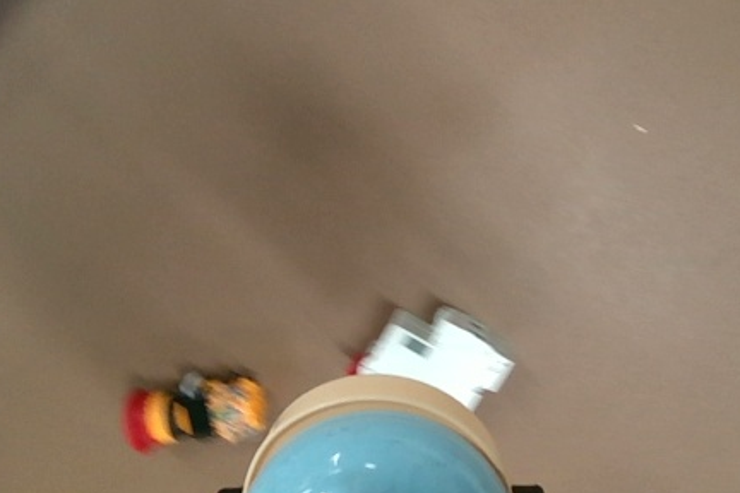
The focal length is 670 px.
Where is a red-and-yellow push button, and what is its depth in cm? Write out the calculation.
Pixel: (199, 409)
Edge pixels: (121, 416), (268, 401)
Apparent size = sqrt((268 - 121)^2 + (416 - 401)^2) = 148 px
True size ≈ 8.5 cm
Distance = focal length * true size / apparent size = 670 * 8.5 / 148 = 38.5 cm
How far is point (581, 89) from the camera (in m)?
0.36
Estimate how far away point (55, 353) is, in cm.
41.9
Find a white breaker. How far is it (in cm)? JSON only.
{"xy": [447, 355], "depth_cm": 36.2}
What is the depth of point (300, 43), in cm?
37.0
